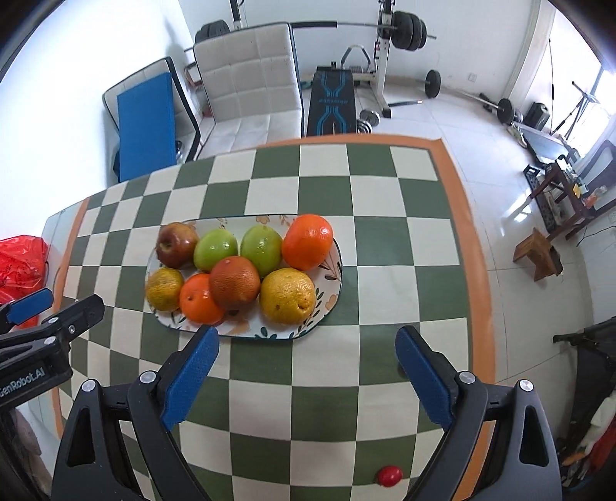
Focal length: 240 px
(1) What distance separates the point at (x=176, y=407) from the camera in meters? Tell me briefly.
Solution: Roughly 0.065 meters.
(2) More than 0.2 meters between the camera and the point at (x=126, y=369)? Answer yes or no.
Solution: yes
(3) Could you estimate how far the point at (x=130, y=358) is from the camera in meters? Answer in a sentence.
Solution: It's 0.273 meters away.
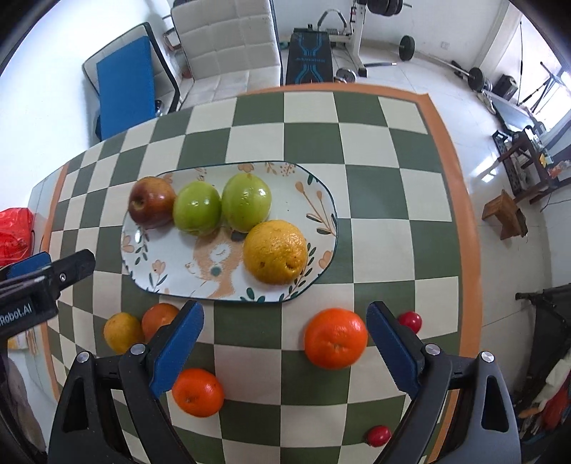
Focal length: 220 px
(4) What distance separates the point at (x=240, y=168) from the camera in meters? Tell me briefly.
Solution: Roughly 0.251 meters.
(5) More than 0.1 meters between the camera and the point at (x=144, y=304)? Answer yes or no.
Solution: yes
(6) Could you estimate how far the point at (x=344, y=171) is from the camera in meters? Answer in a sentence.
Solution: It's 0.267 meters away.
